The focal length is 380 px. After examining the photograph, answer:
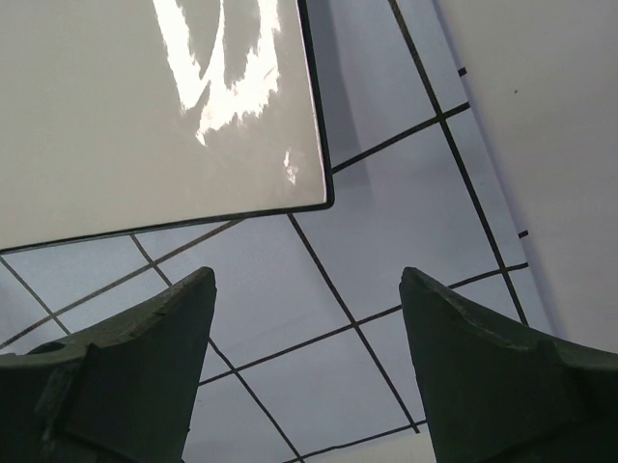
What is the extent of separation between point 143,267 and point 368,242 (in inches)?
4.97

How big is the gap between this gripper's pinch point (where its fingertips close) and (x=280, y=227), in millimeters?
52

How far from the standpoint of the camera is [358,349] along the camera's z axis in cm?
22.1

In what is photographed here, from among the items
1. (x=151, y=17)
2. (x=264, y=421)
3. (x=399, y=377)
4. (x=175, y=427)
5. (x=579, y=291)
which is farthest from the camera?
(x=264, y=421)

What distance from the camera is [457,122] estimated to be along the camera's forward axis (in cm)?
16.7

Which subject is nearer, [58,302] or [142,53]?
[142,53]

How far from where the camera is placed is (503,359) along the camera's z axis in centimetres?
7.1

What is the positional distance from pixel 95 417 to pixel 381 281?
6.14 inches

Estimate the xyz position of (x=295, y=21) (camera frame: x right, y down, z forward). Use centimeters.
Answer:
(-0.7, -8.5, 15.1)

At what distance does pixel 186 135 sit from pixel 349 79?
0.077m

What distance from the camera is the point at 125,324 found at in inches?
3.49

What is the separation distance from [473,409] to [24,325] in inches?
10.51

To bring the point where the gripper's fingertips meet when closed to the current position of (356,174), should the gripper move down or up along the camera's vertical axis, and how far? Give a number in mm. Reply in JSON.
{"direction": "up", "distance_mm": 44}

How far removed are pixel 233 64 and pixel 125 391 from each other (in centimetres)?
13.3

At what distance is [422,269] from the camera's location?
0.646ft

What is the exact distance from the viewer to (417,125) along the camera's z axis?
169mm

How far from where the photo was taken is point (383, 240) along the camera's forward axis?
0.632 feet

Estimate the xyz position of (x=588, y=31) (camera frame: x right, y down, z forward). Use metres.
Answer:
(0.110, -0.080, 0.149)

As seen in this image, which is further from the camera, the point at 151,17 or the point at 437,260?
the point at 437,260

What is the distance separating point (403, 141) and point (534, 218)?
7.5 cm

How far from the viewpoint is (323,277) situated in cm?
20.4

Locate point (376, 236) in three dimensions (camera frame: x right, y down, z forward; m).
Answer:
(0.033, 0.003, 0.192)

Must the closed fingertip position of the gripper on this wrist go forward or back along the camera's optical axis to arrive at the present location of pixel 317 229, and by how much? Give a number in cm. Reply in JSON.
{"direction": "forward", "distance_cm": 4.4}

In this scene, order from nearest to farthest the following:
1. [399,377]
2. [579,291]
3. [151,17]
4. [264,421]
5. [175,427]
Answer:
[175,427], [151,17], [579,291], [399,377], [264,421]

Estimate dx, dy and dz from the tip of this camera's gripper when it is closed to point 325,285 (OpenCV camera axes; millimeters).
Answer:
(9, 13, 57)

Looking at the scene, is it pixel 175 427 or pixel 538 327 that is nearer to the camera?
pixel 175 427

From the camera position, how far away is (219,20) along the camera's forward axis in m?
0.154
